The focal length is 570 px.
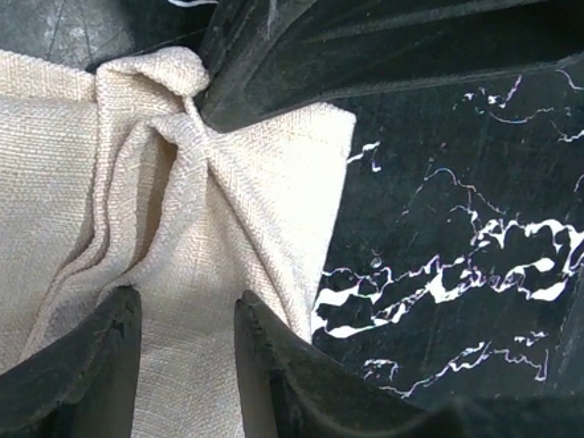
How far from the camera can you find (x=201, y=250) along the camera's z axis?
0.149m

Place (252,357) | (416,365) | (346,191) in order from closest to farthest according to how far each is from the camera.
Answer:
(252,357) < (346,191) < (416,365)

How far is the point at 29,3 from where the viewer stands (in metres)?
0.115

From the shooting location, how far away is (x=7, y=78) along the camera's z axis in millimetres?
114

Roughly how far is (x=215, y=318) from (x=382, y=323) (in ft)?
0.280

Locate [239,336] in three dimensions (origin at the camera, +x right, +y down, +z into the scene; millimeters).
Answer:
(-13, 28, 135)

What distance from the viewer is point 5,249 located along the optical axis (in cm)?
12.0

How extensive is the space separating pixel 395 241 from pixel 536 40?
3.97 inches

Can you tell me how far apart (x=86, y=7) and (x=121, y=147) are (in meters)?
0.032

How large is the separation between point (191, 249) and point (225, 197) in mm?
16

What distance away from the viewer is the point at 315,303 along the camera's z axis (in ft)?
0.644

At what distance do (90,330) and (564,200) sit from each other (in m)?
0.233

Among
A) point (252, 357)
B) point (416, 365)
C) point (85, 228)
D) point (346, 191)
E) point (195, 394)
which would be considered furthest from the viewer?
point (416, 365)

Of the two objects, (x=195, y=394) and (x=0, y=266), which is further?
(x=195, y=394)

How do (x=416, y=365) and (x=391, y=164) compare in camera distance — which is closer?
(x=391, y=164)

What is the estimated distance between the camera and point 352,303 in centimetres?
20.8

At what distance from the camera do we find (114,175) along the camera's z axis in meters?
0.129

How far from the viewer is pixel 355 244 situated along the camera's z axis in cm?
20.0

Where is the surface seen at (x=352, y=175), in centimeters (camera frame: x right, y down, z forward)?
(1.9, -1.4, 18.9)

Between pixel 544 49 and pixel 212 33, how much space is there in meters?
0.066

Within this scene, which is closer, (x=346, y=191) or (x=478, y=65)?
(x=478, y=65)

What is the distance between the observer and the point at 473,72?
0.408 feet

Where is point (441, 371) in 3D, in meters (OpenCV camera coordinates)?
(0.062, 0.065, 0.256)
